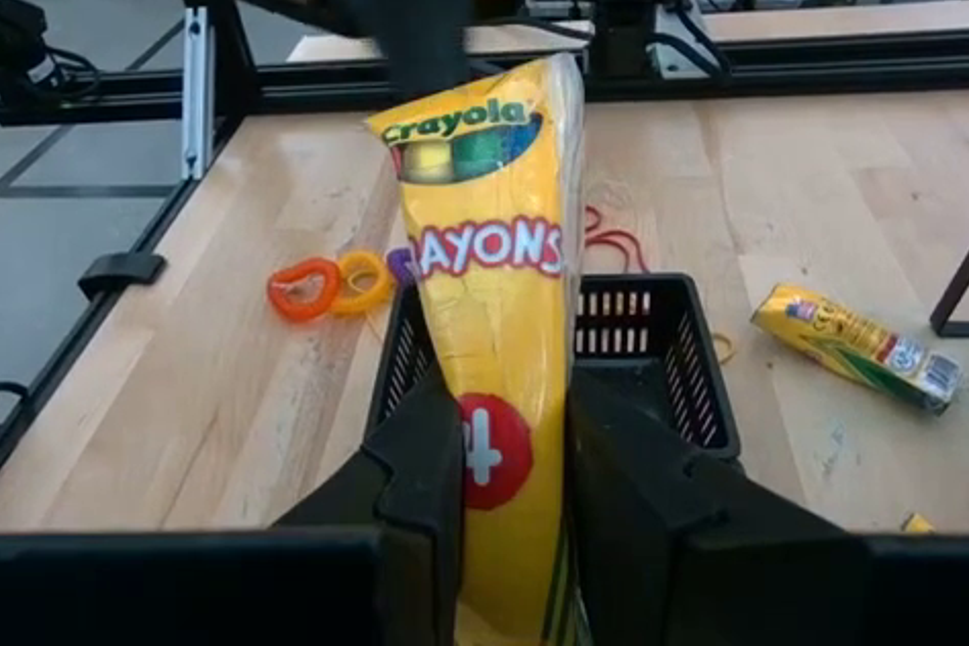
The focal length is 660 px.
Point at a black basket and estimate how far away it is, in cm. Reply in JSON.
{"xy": [644, 346], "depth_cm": 36.4}
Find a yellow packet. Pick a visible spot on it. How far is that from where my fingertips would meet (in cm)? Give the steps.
Where the fingertips would meet: at (505, 393), depth ≈ 10.9 cm
Yellow packet: at (843, 340), depth ≈ 33.7 cm
Forward = object depth - fingertip depth = 33.7 - 10.9 = 22.8 cm
Right of the fingertips ≈ 19.6 cm
Down from the fingertips ≈ 1.2 cm
Distance = sqrt(forward^2 + right^2 + down^2) = sqrt(22.8^2 + 19.6^2 + 1.2^2) = 30.1 cm
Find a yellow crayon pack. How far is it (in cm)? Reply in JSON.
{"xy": [485, 142], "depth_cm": 10.2}
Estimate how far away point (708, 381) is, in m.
0.294
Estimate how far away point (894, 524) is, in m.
0.288
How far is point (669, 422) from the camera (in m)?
0.335
